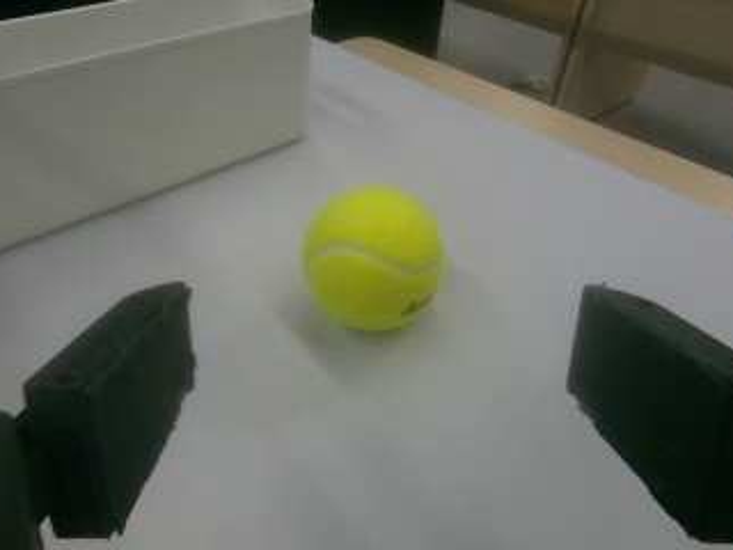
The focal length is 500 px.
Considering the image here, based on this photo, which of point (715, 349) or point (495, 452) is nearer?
point (715, 349)

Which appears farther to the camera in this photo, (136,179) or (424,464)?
(136,179)

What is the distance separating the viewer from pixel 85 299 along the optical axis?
0.254 meters

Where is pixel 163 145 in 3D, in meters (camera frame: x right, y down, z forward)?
(-0.128, -0.082, 0.306)

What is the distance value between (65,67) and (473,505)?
27.9 cm

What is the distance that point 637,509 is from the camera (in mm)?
191

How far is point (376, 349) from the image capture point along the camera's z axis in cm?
24.0

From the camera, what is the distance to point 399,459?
0.200 meters

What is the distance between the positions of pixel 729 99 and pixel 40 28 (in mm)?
2591

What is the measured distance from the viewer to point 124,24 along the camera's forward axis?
332 mm

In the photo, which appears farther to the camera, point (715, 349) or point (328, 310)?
point (328, 310)

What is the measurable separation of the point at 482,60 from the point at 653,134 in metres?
0.903

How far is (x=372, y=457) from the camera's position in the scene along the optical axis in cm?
20.0

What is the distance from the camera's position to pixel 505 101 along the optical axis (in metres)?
0.507

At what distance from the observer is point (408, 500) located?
18.8cm

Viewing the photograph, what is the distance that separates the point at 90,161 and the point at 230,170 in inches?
3.77

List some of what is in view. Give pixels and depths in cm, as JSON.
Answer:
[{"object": "fuzzy yellow tennis ball", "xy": [374, 260], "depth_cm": 20.9}]

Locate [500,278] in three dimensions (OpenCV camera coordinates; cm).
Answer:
(7.4, 0.2, 28.1)
